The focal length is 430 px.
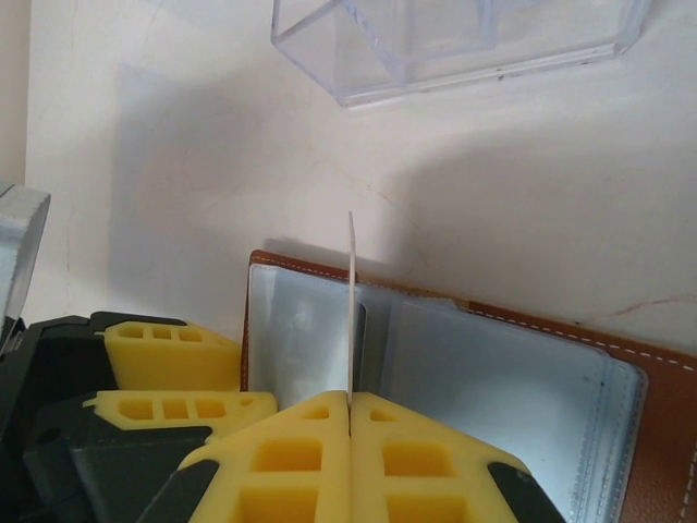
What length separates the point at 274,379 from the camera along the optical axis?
0.168 metres

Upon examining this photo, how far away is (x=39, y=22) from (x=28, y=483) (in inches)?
22.59

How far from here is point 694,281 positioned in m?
0.090

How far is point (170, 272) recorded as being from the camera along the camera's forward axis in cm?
25.6

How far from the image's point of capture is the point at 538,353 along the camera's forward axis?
109mm

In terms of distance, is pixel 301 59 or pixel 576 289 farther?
pixel 301 59

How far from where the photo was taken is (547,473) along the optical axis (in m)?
0.106

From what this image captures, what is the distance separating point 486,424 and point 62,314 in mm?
435

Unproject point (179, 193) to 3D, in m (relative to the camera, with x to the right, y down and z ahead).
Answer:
(-0.098, -0.040, 0.250)

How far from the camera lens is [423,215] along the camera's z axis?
0.137 meters

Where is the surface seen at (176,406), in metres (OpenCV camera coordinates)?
(-0.057, 0.049, 0.144)

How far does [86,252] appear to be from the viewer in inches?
14.48

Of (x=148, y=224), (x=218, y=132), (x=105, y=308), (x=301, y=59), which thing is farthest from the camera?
(x=105, y=308)

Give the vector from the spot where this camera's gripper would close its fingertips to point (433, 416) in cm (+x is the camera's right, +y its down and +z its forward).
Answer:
(2.5, 1.3, 3.4)

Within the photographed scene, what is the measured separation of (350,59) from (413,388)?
4.71 inches

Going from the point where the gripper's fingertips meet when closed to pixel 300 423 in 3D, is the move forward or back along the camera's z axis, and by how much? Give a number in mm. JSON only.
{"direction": "back", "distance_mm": 18}

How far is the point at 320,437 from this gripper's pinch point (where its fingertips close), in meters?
0.024

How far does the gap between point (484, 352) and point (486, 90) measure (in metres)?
0.075

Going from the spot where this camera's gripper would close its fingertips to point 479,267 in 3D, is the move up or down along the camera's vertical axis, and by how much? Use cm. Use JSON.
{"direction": "up", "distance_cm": 3.2}

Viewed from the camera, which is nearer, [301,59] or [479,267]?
[479,267]

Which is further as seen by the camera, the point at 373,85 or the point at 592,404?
the point at 373,85

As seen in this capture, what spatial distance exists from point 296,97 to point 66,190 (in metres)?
0.342

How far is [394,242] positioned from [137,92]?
24.8 centimetres

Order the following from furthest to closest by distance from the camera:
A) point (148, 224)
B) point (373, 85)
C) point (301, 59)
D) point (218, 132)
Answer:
point (148, 224), point (218, 132), point (301, 59), point (373, 85)

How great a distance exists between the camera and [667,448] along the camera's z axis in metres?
0.091

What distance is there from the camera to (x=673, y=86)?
0.093 metres

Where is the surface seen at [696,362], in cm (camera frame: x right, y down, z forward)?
(7.3, 2.1, 8.9)
